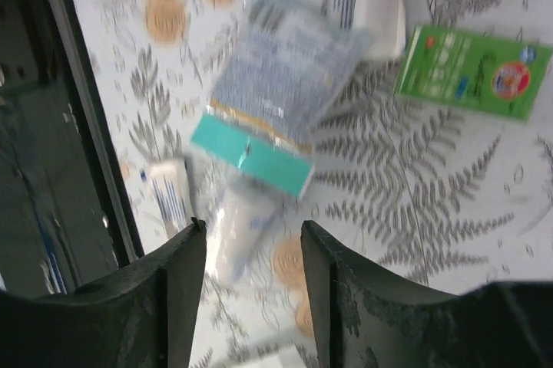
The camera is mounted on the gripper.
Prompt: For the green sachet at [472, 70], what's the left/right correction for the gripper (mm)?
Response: 102 mm to the right, roughly.

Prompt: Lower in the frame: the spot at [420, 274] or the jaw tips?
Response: The spot at [420, 274] is lower in the frame.

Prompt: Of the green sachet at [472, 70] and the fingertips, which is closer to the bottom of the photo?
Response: The fingertips are closer to the bottom edge than the green sachet at [472, 70].

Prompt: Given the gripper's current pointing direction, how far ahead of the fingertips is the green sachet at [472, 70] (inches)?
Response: Around 2.3 in to go.

